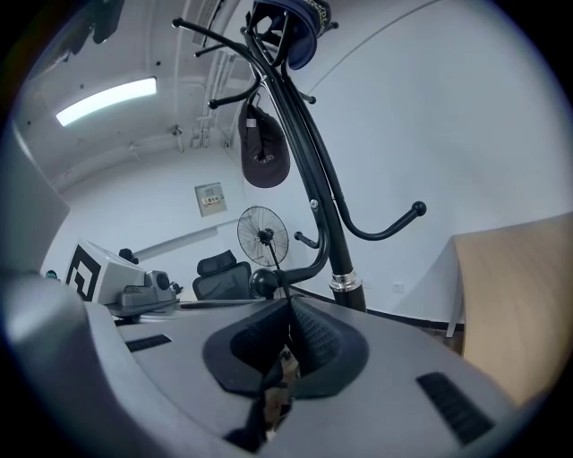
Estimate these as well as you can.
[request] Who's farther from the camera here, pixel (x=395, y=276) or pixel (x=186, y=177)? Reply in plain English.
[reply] It would be pixel (x=186, y=177).
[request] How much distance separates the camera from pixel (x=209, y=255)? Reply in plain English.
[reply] Roughly 7.0 feet from the viewpoint.
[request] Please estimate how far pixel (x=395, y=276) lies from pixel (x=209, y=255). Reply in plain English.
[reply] It comes to 8.3 feet.
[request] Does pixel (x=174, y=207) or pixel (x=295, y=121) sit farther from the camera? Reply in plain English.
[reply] Pixel (x=174, y=207), by depth.
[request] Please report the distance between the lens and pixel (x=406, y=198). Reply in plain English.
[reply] It's about 2.2 feet away.
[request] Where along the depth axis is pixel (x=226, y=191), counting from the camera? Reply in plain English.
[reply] I'd say 7.6 feet.
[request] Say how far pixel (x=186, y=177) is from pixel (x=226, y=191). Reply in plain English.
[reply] Approximately 2.5 feet.
